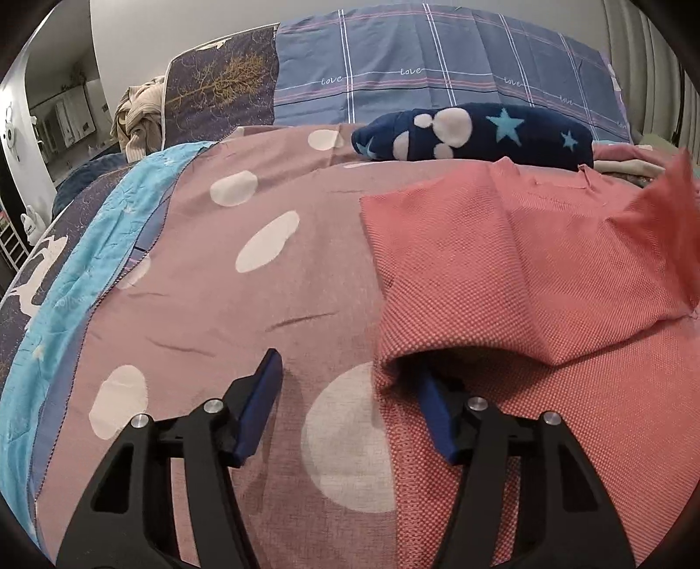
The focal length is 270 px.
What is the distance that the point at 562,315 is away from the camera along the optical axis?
10.9cm

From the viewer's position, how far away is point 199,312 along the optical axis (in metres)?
0.186

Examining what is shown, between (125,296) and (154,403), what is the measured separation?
0.156m

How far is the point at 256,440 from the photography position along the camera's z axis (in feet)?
0.247

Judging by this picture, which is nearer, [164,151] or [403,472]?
[403,472]

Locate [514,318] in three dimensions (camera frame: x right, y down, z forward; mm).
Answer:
(63, 13, 86)

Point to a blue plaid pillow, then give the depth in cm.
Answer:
(438, 66), 60.6 cm

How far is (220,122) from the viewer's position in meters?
0.721

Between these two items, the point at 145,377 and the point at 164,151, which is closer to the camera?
the point at 145,377

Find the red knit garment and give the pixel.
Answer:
(525,280)

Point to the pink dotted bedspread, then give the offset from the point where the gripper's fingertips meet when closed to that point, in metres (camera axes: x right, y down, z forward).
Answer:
(263, 307), offset (-0.053, -0.020, 0.033)

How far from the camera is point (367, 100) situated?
2.165 ft

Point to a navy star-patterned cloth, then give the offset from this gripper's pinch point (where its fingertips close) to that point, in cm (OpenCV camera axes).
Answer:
(477, 131), offset (17.9, -24.4, 16.5)

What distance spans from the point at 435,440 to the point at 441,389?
0.061 feet

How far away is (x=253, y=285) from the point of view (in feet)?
0.606

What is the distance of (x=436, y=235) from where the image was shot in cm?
13.1

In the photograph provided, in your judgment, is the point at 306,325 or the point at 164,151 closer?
the point at 306,325

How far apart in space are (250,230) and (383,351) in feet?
0.688

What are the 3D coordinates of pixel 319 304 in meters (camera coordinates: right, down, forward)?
(-0.016, 0.012, 0.152)

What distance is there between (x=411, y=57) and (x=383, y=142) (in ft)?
1.919

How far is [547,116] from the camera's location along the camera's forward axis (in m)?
0.240
